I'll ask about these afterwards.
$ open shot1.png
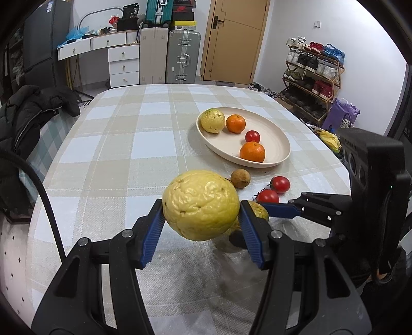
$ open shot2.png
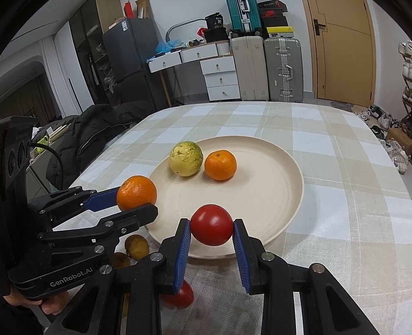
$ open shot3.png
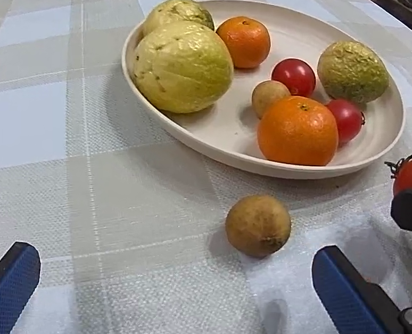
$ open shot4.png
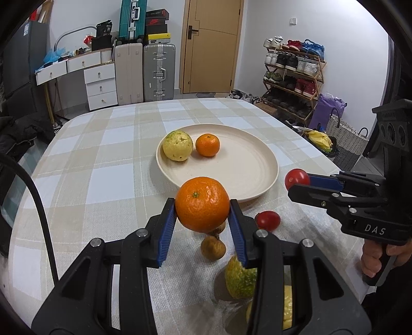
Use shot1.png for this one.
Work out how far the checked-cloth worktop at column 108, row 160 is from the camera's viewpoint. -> 26.4cm
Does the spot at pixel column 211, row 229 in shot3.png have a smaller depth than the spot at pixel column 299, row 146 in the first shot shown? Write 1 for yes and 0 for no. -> 1
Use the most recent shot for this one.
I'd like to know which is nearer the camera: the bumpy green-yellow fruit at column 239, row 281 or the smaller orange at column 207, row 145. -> the bumpy green-yellow fruit
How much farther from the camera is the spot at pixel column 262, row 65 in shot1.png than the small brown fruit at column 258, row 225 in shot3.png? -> 187.9cm
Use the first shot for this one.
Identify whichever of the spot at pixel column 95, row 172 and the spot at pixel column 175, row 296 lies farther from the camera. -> the spot at pixel column 95, row 172
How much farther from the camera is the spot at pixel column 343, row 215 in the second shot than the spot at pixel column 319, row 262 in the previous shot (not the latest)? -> 3.5cm
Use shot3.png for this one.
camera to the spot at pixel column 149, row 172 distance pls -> 19.4cm
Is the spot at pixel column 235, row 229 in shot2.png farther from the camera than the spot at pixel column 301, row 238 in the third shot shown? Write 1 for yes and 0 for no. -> 0
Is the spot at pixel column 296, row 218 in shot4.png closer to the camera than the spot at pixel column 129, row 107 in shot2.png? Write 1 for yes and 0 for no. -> 1
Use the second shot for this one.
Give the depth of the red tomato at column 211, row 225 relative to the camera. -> 10.9cm
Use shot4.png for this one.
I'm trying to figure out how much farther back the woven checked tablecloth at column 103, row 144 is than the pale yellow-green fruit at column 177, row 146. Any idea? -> 6.1cm
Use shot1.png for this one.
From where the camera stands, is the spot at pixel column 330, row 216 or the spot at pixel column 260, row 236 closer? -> the spot at pixel column 260, row 236
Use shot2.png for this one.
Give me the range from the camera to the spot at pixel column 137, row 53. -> 162.3cm
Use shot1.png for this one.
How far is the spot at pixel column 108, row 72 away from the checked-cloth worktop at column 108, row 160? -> 197.5cm
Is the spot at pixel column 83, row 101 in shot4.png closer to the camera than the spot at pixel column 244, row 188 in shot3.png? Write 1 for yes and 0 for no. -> 0
